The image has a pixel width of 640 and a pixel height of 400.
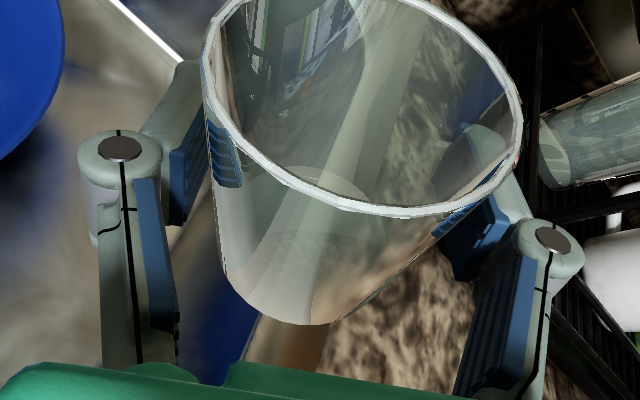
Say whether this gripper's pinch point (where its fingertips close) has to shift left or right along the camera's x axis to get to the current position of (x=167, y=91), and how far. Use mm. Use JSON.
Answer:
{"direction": "left", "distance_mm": 41}

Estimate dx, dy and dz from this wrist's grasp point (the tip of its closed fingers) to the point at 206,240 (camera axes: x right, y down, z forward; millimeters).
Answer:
(-78, 42, 166)

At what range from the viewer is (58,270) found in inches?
10.95

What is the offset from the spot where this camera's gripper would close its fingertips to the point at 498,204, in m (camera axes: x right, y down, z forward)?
(0.036, 0.016, -0.023)

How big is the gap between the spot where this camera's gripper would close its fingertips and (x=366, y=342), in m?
0.13

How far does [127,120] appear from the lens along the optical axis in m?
0.33

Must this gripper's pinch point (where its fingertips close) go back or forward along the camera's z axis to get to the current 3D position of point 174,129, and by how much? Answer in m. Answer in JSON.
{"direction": "back", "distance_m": 0.031}

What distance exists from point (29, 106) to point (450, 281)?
25.5cm

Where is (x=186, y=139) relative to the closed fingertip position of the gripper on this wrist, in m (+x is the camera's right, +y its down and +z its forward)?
(-0.033, 0.003, -0.031)

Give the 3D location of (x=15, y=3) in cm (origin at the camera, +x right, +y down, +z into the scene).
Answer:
(-16.6, -10.7, 24.5)

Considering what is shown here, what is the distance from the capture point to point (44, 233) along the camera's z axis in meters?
0.28

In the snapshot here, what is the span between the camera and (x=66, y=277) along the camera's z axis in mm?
280

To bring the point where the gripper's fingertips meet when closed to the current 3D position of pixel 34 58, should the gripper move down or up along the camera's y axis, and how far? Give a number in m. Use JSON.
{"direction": "up", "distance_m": 0.060}

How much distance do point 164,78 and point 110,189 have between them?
31.0cm

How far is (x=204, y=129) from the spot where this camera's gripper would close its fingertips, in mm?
39

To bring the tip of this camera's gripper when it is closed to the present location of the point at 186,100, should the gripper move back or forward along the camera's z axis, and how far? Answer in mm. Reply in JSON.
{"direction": "back", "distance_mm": 22}

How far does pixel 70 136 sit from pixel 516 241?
30.0 centimetres

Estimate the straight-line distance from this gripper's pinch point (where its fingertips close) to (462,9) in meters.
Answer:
0.33

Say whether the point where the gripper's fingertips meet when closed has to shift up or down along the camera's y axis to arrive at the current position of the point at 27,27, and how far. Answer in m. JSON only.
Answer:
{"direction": "up", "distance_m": 0.078}

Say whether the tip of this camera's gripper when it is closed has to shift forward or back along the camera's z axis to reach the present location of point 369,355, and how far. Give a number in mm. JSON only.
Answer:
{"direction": "forward", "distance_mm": 94}
